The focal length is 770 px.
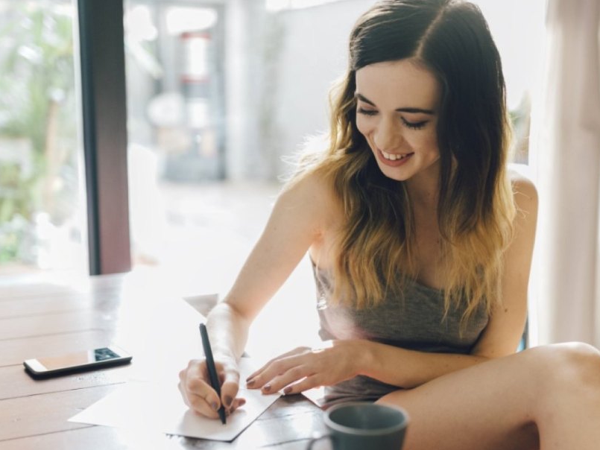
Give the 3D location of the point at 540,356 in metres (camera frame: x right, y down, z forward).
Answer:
(0.36, 0.20, 1.14)

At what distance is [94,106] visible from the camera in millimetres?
2207

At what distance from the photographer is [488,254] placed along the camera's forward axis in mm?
1337

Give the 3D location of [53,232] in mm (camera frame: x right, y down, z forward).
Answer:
(-742, 24, 2364)

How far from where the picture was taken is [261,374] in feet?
3.55

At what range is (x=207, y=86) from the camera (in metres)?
2.45

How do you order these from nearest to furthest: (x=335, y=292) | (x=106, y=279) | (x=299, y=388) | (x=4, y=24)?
(x=299, y=388) < (x=335, y=292) < (x=106, y=279) < (x=4, y=24)

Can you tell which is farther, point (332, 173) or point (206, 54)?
point (206, 54)

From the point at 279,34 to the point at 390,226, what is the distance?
132cm

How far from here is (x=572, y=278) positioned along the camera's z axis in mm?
2464

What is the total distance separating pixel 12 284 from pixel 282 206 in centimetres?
71

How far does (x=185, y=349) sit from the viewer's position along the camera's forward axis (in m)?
1.27

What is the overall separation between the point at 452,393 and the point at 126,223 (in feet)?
4.55

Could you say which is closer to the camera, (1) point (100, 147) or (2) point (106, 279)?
(2) point (106, 279)

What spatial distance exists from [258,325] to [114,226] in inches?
25.2

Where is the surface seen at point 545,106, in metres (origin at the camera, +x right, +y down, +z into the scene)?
(0.79, -0.38, 2.42)

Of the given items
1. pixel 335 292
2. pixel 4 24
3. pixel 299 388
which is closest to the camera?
pixel 299 388

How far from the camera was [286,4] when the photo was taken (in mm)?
2490

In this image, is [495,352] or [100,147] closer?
[495,352]

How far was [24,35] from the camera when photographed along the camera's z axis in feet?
7.30

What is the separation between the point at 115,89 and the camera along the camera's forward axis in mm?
2225

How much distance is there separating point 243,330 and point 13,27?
137 centimetres

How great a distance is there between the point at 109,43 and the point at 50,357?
1.21m
